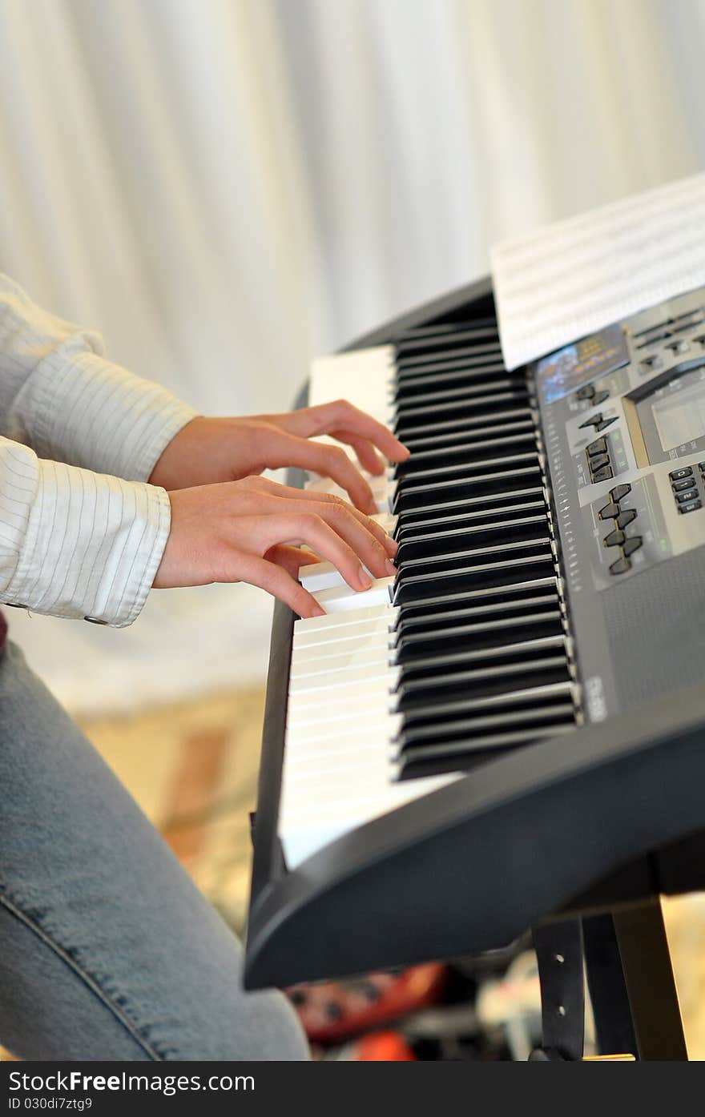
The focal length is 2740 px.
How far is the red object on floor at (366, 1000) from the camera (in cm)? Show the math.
Edge pixels: (291, 1003), (444, 975)
Physical size ≈ 10.2 cm
Size in the image = √((444 - 291)² + (1003 - 975)²) = 156 px
Distance from the camera = focal length × physical size / size in the image = 2740 × 10.2 / 156 = 179.2 cm
